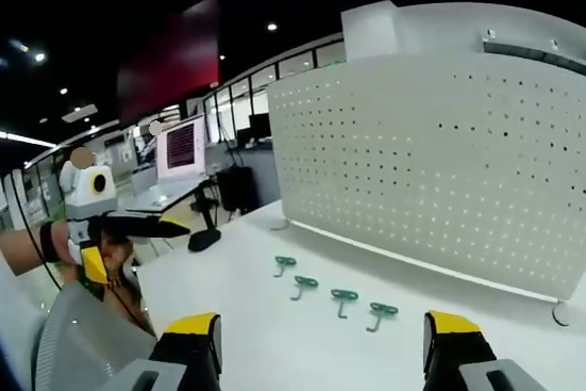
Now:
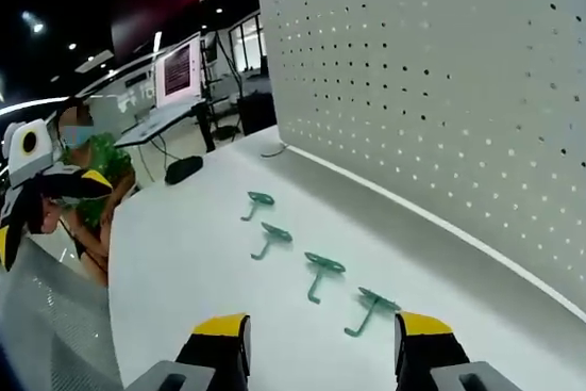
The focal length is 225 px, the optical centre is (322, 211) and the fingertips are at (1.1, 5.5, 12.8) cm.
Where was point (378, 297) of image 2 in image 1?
[384, 306]
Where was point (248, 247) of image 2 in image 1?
[286, 294]
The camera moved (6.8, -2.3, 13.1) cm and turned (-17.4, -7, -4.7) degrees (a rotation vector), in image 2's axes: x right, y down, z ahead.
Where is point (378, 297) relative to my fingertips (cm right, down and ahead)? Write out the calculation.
Same point in image 1: (384, 306)
Lens distortion: too large to triangulate
Depth by eye ≈ 18.2 cm
Right of the camera ≈ 4.9 cm
Down from the camera ≈ 7.5 cm
Offset = (right, down, depth) - fingertips = (4.9, 7.5, 18.2) - (1.1, 5.5, 12.8) = (3.8, 2.0, 5.4) cm
Is that point where the fingertips would close? no
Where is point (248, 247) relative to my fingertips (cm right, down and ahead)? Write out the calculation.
Same point in image 1: (286, 294)
Lens distortion: small
Corrected for the turn = (286, 294) rotated by (17.4, 7, 4.7) degrees = (312, 220)
Shift in x = 312 - 248 = 64 px
Pixels from centre = 312 - 322 = -10 px
Depth = (focal length × move right - pixels from centre × move ahead) / shift = (225 × 6.8 - (-10) × 13.1) / 64 = (1530 - (-131)) / 64 = 1661 / 64 = 26.0 cm
Right of the camera ≈ -8.9 cm
Down from the camera ≈ 4.4 cm
Offset = (right, down, depth) - fingertips = (-8.9, 4.4, 26.0) - (1.1, 5.5, 12.8) = (-10.0, -1.1, 13.2) cm
Is that point where the fingertips would close? no
